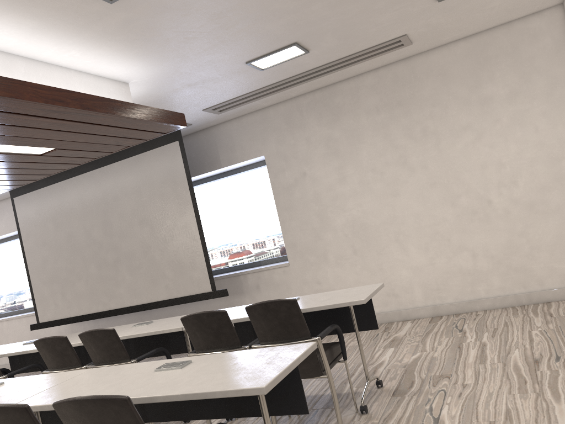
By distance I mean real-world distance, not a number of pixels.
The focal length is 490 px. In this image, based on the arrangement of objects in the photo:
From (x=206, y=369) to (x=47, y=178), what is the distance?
18.9 ft

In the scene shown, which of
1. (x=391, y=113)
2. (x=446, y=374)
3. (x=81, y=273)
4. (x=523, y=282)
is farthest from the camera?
(x=81, y=273)

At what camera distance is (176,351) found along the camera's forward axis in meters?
4.58

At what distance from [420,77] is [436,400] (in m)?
3.58

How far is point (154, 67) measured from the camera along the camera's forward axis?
412cm

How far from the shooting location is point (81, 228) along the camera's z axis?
6.87m

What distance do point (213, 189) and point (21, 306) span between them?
4709 millimetres

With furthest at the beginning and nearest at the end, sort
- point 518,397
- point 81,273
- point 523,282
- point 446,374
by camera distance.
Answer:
point 81,273
point 523,282
point 446,374
point 518,397

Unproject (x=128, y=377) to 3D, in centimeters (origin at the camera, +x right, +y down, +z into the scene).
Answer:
(-80, 86, 255)

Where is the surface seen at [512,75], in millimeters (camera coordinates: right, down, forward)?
(2407, -1429, 5112)

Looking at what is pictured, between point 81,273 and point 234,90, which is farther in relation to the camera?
point 81,273

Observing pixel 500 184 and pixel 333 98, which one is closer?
pixel 500 184

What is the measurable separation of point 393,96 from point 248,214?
2.60m

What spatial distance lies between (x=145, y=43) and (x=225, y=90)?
162cm

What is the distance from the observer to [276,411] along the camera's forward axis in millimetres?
2489

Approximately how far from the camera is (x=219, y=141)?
6.60 m

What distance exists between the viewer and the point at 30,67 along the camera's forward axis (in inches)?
135

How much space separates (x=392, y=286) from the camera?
5770mm

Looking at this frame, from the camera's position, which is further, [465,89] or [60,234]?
[60,234]

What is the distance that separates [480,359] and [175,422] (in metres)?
2.53

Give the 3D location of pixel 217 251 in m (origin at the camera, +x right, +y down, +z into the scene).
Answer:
(-0.97, 0.58, 7.23)

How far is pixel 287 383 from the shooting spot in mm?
2453

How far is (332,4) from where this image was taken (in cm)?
371
